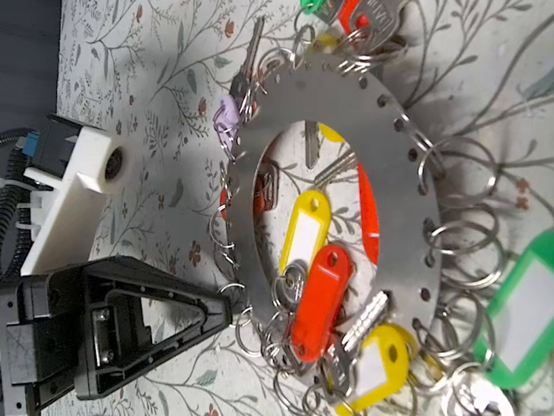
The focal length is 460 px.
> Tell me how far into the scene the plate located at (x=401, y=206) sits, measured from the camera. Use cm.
roughly 16.5 centimetres
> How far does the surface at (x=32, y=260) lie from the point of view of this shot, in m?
roughly 0.244 metres
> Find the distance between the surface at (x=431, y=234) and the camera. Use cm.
roughly 15.7 centimetres
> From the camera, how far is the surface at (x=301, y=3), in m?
roughly 0.217 metres
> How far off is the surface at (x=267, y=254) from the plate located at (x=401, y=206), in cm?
roughly 9.8 centimetres
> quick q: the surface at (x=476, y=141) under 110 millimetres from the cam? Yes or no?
no
